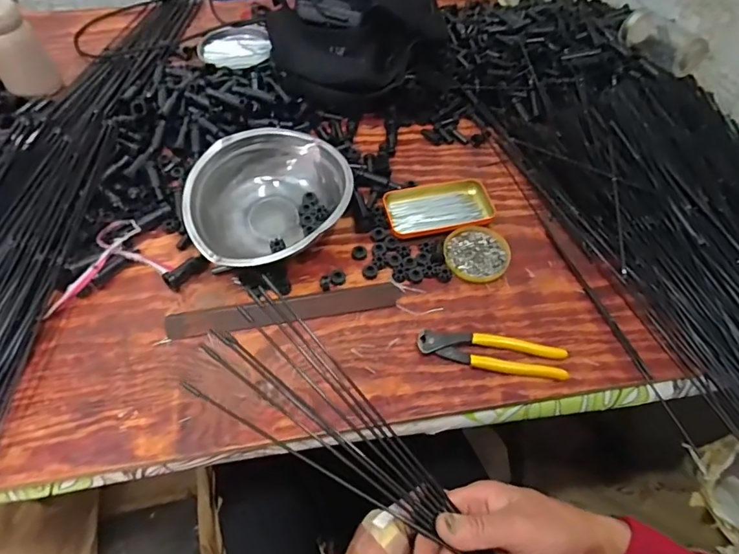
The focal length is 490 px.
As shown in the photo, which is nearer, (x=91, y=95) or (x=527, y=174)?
(x=527, y=174)

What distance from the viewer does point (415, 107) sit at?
2.614 feet

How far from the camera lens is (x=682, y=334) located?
1.929 ft

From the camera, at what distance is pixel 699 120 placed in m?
0.741

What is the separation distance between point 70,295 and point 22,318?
0.054 m

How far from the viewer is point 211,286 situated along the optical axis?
0.610 m

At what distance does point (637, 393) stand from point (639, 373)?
1.23 inches

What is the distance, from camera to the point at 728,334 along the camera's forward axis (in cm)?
58.8

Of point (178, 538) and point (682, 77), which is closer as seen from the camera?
point (682, 77)

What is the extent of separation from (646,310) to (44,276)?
2.398ft

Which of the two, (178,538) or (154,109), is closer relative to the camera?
(154,109)

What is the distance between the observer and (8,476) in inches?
18.92

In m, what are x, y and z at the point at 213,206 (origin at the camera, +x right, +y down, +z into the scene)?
(-0.197, -0.089, 0.621)

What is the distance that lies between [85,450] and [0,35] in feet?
2.182

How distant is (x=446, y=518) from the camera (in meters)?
0.367

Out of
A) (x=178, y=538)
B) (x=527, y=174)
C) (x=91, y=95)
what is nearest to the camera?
(x=527, y=174)

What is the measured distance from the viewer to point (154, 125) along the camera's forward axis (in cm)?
74.4

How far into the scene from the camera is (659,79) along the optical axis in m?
0.812

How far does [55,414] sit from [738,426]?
76.7 centimetres

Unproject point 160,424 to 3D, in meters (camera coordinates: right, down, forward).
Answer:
(-0.217, 0.154, 0.510)

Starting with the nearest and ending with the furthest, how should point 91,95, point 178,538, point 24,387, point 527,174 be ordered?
point 24,387, point 527,174, point 91,95, point 178,538

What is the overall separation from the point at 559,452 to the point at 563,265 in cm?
84.1

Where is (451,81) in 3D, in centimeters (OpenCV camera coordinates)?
(13.3, -31.6, 79.4)
